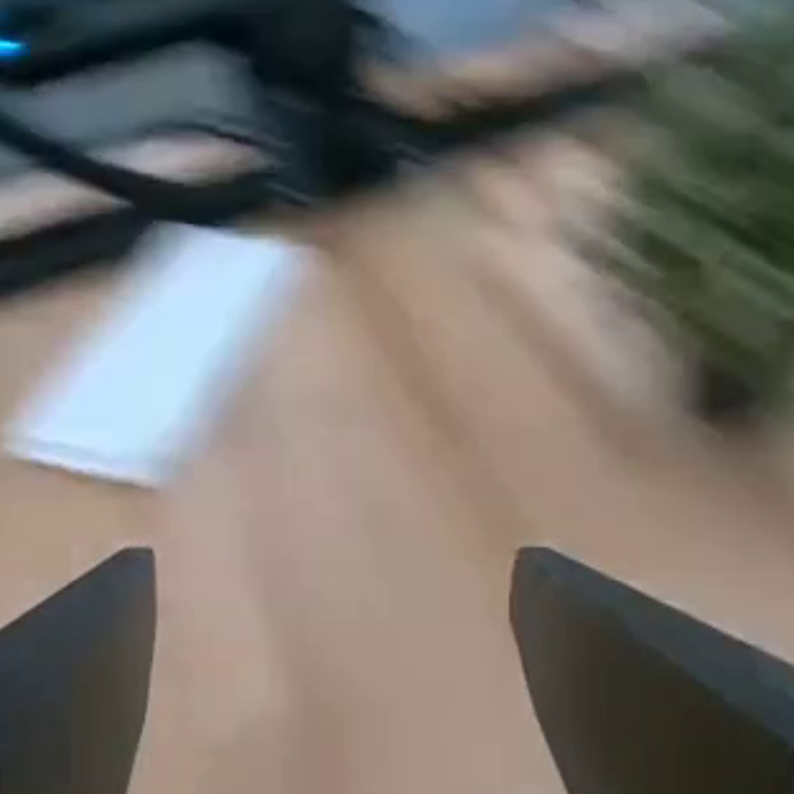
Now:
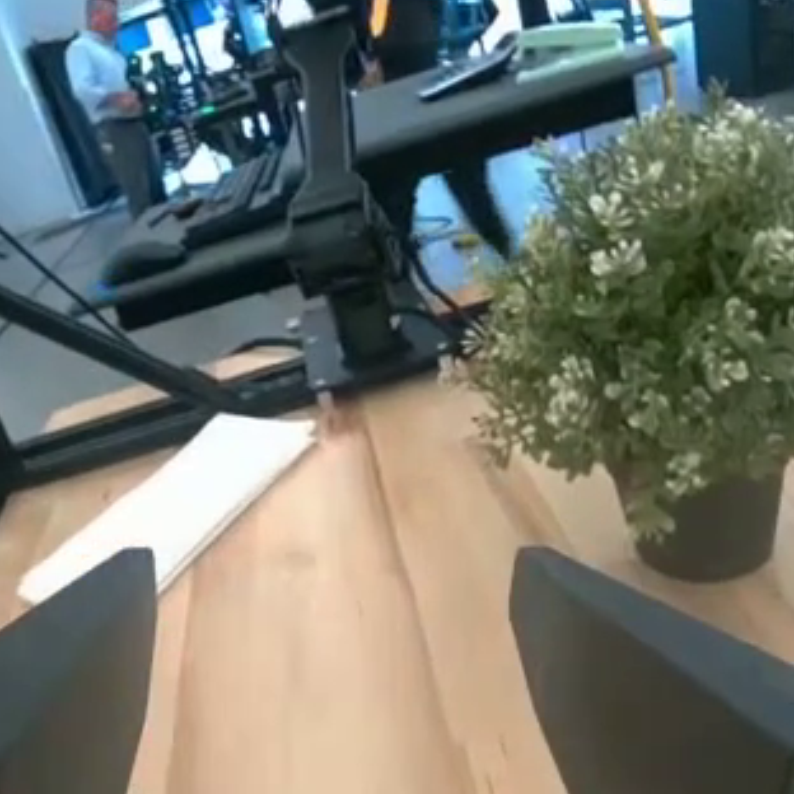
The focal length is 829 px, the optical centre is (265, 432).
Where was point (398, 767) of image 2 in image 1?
[499, 630]
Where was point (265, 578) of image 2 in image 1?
[291, 429]
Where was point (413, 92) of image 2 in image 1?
out of view
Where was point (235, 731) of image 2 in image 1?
[320, 602]
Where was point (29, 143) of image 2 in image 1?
out of view
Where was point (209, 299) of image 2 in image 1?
[99, 64]
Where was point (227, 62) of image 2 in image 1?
out of view
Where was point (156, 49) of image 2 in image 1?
out of view
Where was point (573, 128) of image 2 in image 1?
out of view
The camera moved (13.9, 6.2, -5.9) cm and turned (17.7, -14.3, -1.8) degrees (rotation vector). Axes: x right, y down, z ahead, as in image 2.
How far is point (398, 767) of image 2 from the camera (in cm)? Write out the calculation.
Same point in image 1: (499, 630)
Lens distortion: small
Without the rotation = (499, 630) rotated by (-17.7, 14.3, 1.8) degrees = (791, 994)
Parallax in x = 791 - 398 = 393 px
Pixels from centre = 791 - 265 = 526 px
Depth = (focal length · move right - pixels from centre · move ahead) / parallax = (829 · 13.9 - 526 · (-5.9)) / 393 = (11523.1 - (-3103.4)) / 393 = 14626.5 / 393 = 37.2 cm
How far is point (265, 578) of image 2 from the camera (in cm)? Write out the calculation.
Same point in image 1: (291, 429)
Lens distortion: small
Without the rotation = (291, 429) rotated by (-17.7, 14.3, 1.8) degrees = (508, 705)
Parallax in x = 508 - 265 = 243 px
Pixels from centre = 508 - 265 = 243 px
Depth = (focal length · move right - pixels from centre · move ahead) / parallax = (829 · 13.9 - 243 · (-5.9)) / 243 = (11523.1 - (-1433.7)) / 243 = 12956.8 / 243 = 53.3 cm
